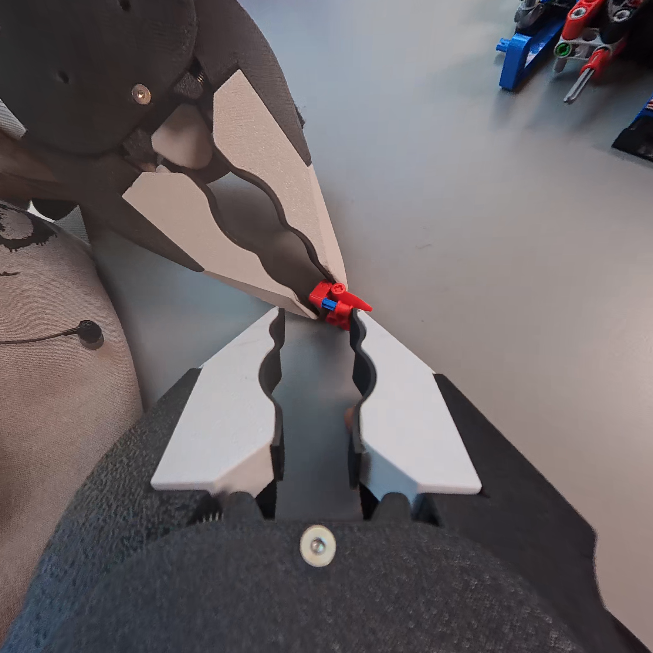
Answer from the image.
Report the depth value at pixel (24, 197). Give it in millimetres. approximately 220 mm
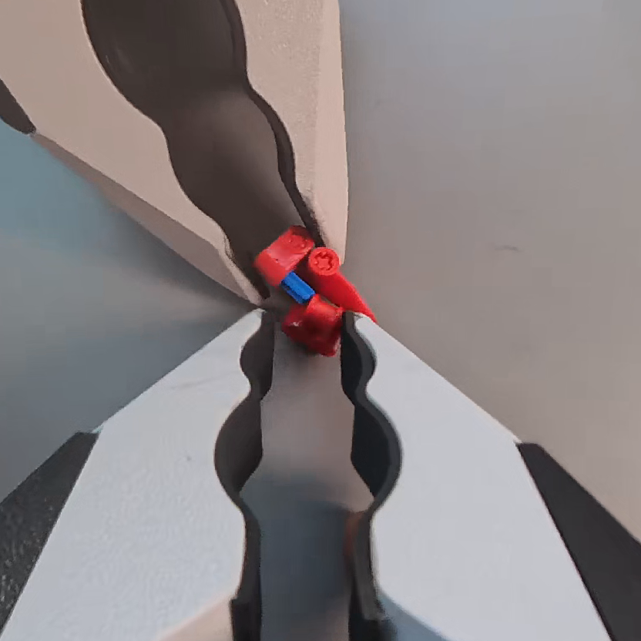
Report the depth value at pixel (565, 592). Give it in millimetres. approximately 69 mm
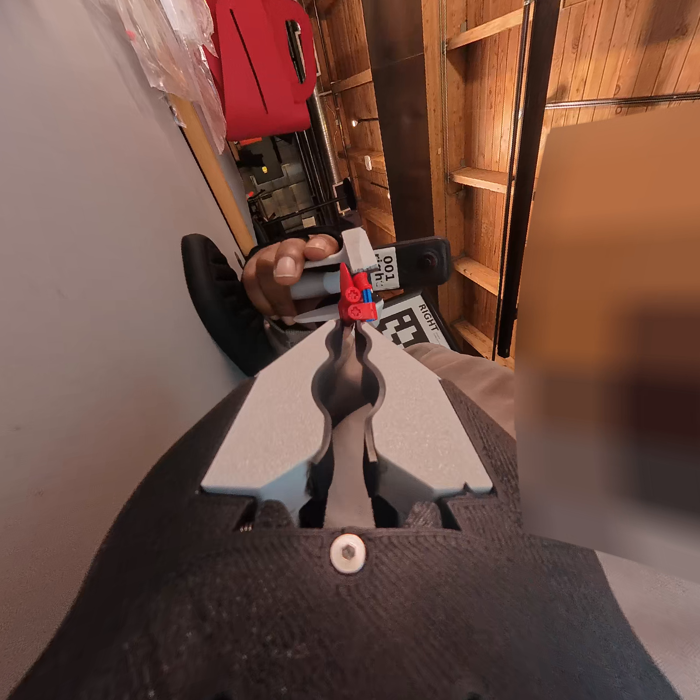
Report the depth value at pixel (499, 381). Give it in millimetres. approximately 334 mm
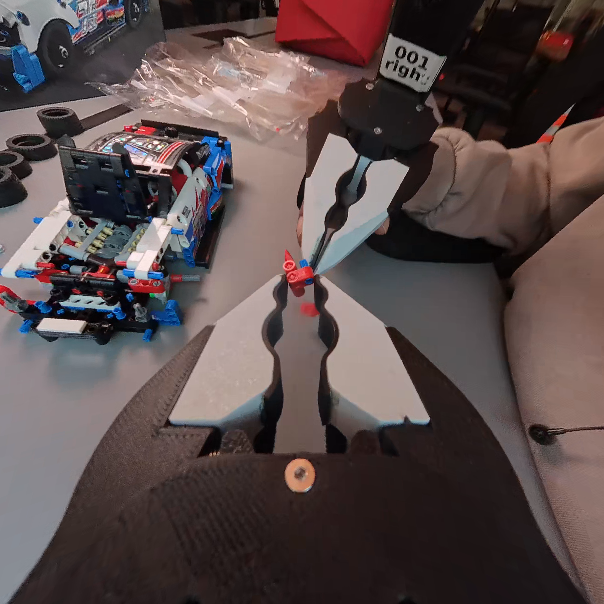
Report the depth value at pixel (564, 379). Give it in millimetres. approximately 174 mm
